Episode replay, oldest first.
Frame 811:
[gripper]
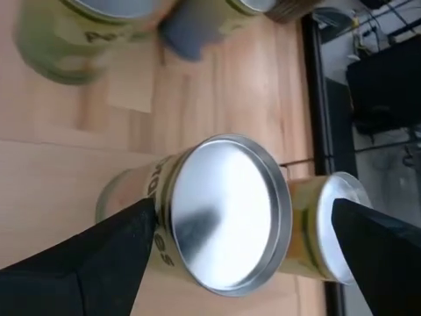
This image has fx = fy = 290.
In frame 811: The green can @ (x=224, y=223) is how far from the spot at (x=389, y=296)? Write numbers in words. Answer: sixty-six millimetres
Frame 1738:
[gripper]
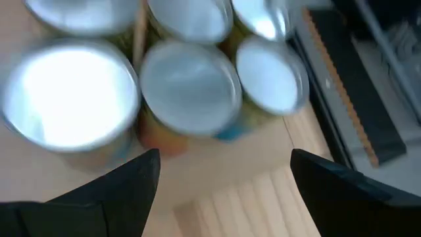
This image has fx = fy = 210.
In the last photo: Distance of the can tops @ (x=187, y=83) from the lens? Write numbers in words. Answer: one hundred forty-four millimetres
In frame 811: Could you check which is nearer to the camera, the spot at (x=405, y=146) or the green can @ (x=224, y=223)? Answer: the green can @ (x=224, y=223)
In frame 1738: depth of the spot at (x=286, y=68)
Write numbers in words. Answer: one hundred eighty-five millimetres
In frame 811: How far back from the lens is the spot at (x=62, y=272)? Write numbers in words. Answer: fifty-six millimetres
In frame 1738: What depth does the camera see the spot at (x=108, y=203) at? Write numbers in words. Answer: sixty-one millimetres
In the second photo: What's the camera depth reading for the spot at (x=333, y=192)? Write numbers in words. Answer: seventy-six millimetres
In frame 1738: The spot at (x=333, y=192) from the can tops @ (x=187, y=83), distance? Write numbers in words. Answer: one hundred four millimetres
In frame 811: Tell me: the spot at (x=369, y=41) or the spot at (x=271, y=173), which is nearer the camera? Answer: the spot at (x=271, y=173)
